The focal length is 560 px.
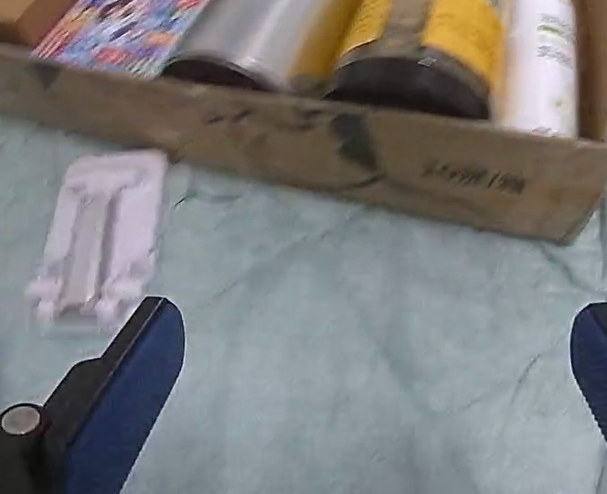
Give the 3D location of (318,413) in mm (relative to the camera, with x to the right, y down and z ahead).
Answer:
(5, 72, 238)

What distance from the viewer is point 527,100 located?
0.818ft

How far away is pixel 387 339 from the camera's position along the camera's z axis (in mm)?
251

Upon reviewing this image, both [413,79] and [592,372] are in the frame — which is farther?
[413,79]

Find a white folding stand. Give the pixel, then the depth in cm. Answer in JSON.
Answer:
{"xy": [102, 236], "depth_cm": 30.0}

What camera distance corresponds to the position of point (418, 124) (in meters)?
0.211

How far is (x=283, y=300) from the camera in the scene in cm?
26.9

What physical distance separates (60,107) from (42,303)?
11.7 cm

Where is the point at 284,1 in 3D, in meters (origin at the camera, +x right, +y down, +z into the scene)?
(-0.012, -0.124, 0.268)

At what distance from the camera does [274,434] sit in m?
0.235

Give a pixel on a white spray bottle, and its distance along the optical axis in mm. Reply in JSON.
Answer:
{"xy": [545, 57], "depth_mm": 263}

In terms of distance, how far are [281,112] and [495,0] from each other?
0.438ft

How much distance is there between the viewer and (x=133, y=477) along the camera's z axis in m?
0.230

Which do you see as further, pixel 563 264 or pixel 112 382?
pixel 563 264

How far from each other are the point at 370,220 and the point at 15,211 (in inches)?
8.55

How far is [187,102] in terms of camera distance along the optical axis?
250 millimetres

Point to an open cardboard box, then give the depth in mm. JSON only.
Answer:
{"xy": [464, 173], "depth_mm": 224}

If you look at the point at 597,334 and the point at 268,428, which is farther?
the point at 268,428

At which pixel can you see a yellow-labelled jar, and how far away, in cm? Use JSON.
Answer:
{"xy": [433, 29], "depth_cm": 23.1}

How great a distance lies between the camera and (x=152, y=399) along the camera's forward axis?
0.334ft

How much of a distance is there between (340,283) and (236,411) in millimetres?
79
